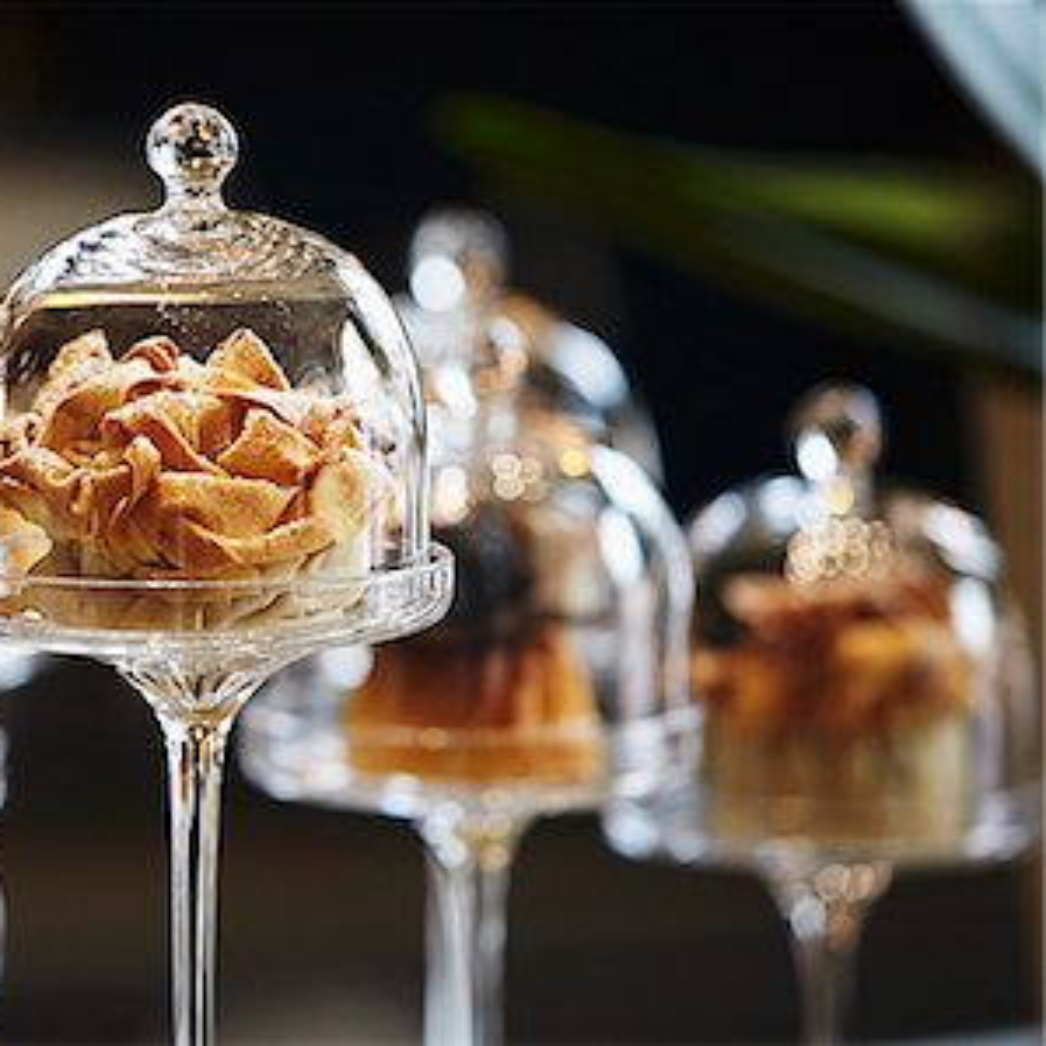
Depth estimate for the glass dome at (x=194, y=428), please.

Along the camera's viewing axis, the glass dome at (x=194, y=428) is 907 mm out.

